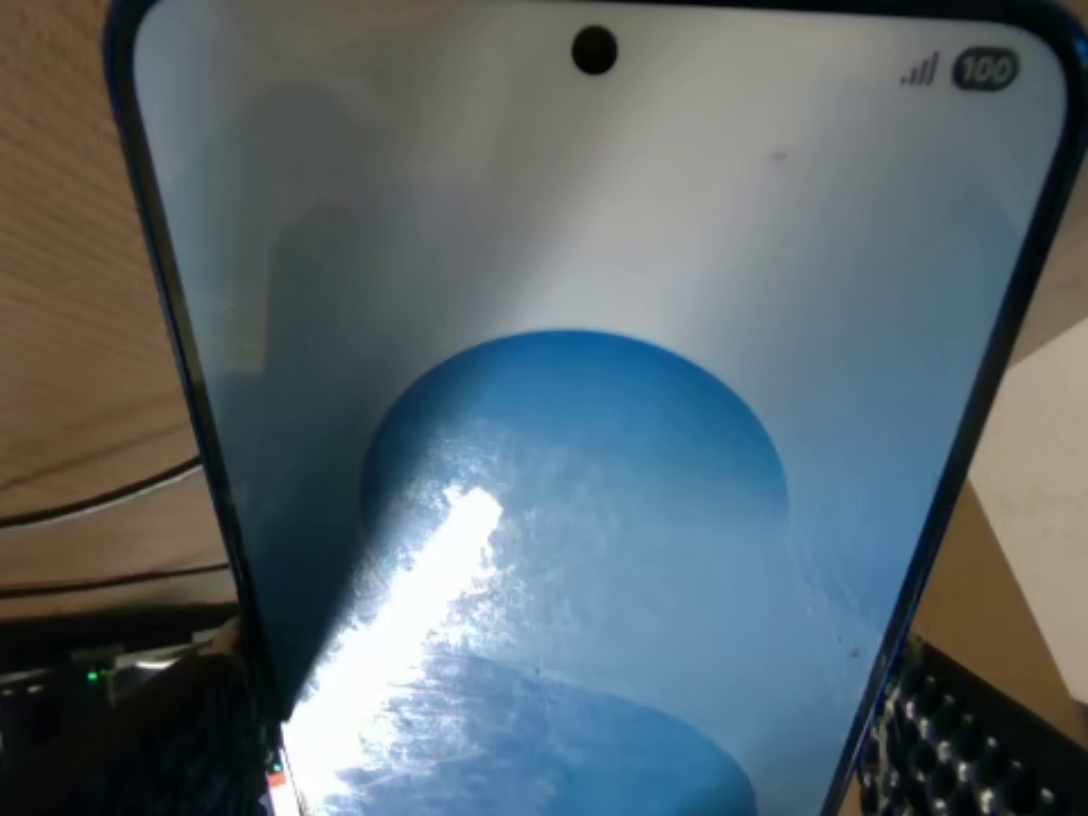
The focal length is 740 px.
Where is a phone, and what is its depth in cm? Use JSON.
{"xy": [597, 252], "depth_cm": 6.2}
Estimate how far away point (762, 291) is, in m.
0.063
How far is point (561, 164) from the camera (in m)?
0.059
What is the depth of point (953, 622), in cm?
86.3
